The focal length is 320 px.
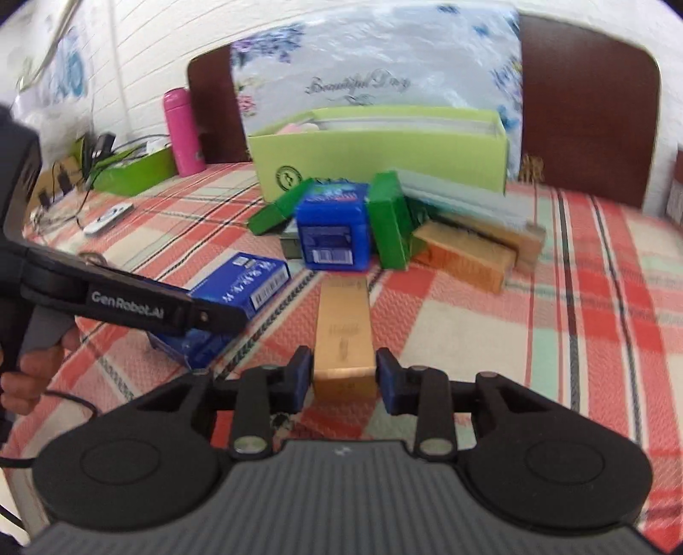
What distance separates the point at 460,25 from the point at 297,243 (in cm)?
35.4

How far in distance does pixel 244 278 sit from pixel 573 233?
315 millimetres

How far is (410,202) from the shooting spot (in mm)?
270

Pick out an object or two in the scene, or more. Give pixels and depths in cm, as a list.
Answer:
- remote (107, 218): 41.8 cm
- gold carton (344, 329): 14.1 cm

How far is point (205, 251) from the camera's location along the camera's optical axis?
31.1cm

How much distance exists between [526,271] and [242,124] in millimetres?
553

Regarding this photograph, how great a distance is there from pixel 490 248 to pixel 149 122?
2.999 feet

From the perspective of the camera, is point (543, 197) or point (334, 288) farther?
point (543, 197)

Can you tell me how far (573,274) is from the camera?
220mm

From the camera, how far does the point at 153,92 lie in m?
0.626

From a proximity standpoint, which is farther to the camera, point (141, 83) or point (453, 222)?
point (141, 83)

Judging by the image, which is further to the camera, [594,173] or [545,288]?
[594,173]

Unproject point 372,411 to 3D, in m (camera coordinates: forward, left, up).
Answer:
(0.156, -0.015, -0.070)

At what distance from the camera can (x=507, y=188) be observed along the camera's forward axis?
1.149 feet

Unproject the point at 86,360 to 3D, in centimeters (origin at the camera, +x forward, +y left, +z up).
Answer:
(19.2, 21.2, -6.8)

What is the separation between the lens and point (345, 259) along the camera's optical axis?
0.808 feet

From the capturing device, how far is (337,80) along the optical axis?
0.417m

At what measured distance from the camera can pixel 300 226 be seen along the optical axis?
0.236 metres
